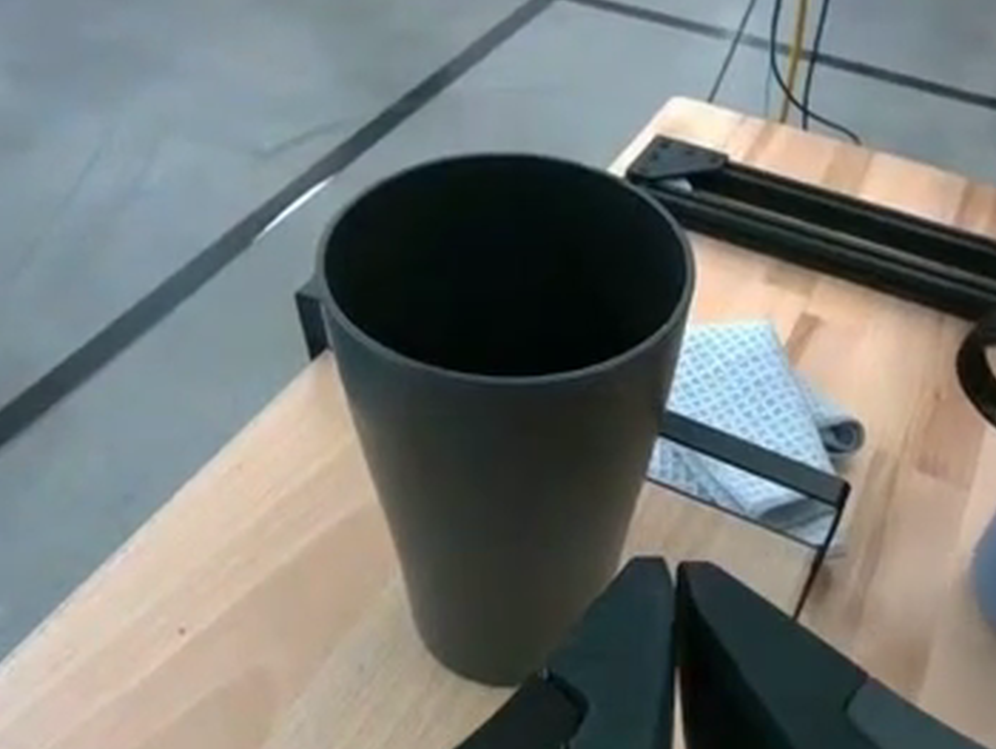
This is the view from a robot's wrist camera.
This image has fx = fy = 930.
How far should you strafe to line up with the tall black cup at (499, 402)?
1: right: 3cm
2: left: 3cm
2

The light grey cloth at (755, 402) is on the left or the right of the end effector?
1: left
2: right
2

The tall black cup at (499, 402) — depth?
1: 11cm
2: 4cm
3: 6cm
4: 18cm
4

how far do I still have to push forward to be even with the light grey cloth at (755, 402)
1: 38cm
2: 17cm
1

